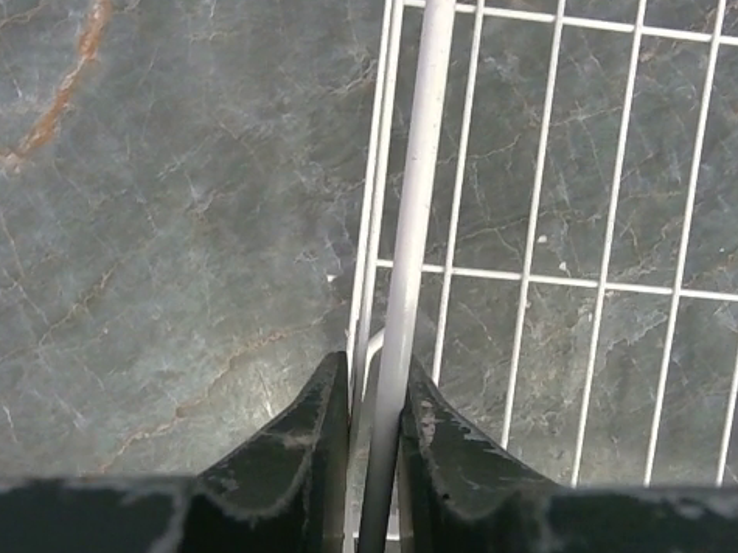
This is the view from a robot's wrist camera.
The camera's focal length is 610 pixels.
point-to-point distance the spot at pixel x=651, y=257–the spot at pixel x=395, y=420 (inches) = 7.1
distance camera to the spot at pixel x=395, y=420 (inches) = 4.3
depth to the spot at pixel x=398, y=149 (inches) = 9.4
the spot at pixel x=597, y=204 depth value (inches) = 9.6
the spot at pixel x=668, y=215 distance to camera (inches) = 9.6
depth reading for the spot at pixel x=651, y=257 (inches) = 9.7
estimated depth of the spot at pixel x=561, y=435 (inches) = 9.9
